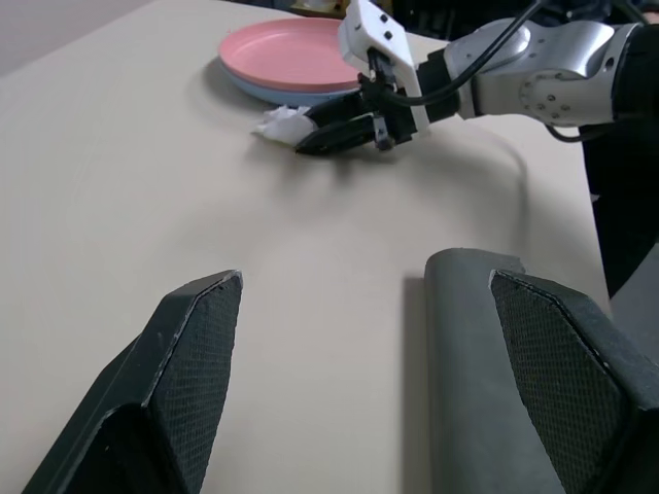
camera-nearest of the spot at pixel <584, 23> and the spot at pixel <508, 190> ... The spot at pixel <584, 23>.
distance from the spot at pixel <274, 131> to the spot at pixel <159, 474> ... 33 cm.
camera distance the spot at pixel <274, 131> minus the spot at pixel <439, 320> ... 14 cm.
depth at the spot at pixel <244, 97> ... 43 cm.
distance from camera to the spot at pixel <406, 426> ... 21 cm.
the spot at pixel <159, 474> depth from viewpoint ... 6 cm.
